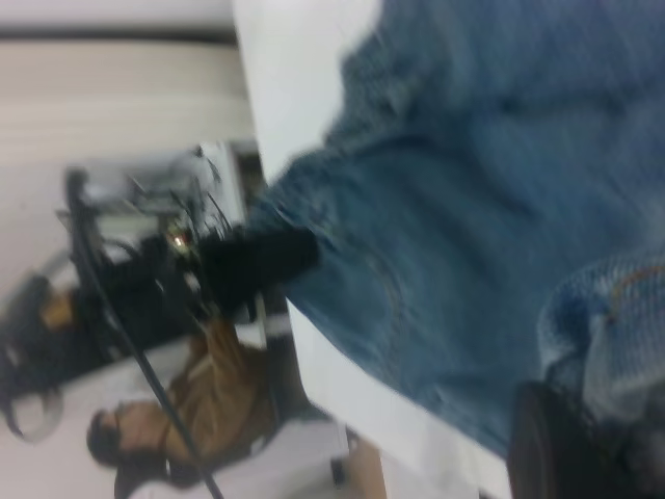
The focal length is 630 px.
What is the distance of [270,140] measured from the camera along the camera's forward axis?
34.25 inches

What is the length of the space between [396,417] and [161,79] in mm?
617

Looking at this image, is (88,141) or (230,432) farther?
(230,432)

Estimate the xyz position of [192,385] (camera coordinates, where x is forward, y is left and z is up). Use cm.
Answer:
(200.6, 42.3, -41.1)

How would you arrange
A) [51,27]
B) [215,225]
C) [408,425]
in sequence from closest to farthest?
1. [408,425]
2. [51,27]
3. [215,225]

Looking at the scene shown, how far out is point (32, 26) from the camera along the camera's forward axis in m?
0.910

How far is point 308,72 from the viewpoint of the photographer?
693 millimetres

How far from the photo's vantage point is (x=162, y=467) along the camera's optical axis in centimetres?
210.4

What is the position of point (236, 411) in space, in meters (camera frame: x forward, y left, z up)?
(1.946, 0.277, -0.479)

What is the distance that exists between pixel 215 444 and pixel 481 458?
1.557m

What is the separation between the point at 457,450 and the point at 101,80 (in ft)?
2.333

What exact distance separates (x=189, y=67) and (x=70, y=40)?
0.570ft

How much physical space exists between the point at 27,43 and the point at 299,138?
1.465 ft

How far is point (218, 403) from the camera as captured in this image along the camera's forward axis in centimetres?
192.8

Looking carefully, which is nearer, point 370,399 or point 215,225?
point 370,399

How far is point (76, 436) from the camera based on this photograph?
228.4 cm

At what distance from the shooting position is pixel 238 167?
168.9cm

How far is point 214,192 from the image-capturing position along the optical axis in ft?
6.177

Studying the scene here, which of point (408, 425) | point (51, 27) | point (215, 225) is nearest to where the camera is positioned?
point (408, 425)

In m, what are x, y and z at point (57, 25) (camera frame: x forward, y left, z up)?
(0.922, 0.389, 0.333)

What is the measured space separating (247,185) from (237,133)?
62.8 cm

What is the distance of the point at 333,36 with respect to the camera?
0.615m

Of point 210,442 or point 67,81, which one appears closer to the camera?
point 67,81
